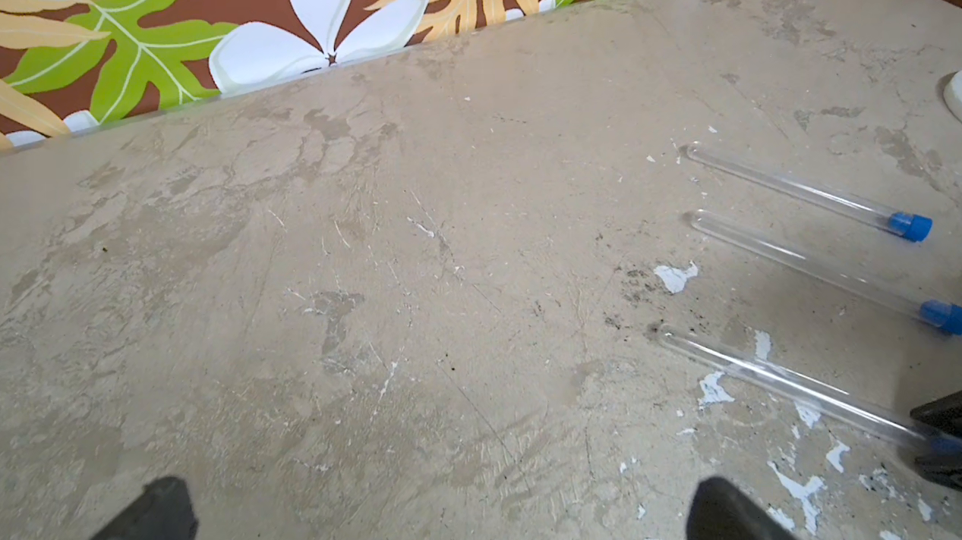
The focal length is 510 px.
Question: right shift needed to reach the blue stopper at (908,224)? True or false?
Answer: True.

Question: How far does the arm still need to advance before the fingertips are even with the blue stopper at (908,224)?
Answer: 25 cm from the fingertips.

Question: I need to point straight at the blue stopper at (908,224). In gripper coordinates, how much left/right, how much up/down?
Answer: You'd move 32 cm right and 7 cm down.

